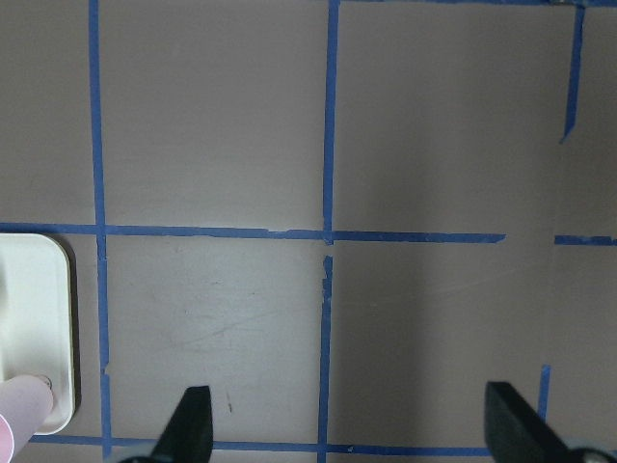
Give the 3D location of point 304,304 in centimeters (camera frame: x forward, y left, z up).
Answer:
(48.1, 0.8, -7.6)

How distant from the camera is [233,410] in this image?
1.628 ft

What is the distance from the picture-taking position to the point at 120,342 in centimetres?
48.8

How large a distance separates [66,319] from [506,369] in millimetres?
480

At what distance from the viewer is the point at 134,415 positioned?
498 mm

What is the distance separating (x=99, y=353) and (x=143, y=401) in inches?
2.82

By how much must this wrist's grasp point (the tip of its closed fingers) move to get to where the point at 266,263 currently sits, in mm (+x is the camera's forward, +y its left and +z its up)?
(315, 60, 25)

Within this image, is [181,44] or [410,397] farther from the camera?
[410,397]

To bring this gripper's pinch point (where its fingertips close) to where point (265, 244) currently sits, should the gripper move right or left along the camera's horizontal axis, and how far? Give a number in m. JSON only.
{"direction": "left", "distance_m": 0.061}

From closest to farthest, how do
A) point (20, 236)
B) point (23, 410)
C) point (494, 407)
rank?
point (494, 407) → point (23, 410) → point (20, 236)

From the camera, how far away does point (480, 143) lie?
0.46 meters

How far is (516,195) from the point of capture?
18.28 inches

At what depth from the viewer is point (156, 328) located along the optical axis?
0.49m

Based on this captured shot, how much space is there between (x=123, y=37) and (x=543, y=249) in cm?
48.4

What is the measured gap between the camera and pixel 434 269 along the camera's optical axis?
0.47 meters

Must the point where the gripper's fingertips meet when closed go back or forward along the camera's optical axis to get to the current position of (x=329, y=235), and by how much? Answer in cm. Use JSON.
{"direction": "forward", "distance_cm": 31.1}

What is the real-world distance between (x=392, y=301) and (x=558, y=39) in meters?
0.31

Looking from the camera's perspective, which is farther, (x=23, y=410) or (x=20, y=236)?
(x=20, y=236)

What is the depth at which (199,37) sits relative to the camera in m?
0.45

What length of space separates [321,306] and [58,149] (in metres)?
0.32

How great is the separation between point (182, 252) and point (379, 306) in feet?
0.71

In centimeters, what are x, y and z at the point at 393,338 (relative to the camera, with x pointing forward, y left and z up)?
(48.4, -8.9, -11.3)

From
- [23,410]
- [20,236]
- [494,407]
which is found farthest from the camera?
[20,236]

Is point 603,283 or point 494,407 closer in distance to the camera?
point 494,407

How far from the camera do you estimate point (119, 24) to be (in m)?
0.45

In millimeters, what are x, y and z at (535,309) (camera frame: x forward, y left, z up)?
(479, -240, -81)

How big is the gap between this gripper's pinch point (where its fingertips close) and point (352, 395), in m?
0.36
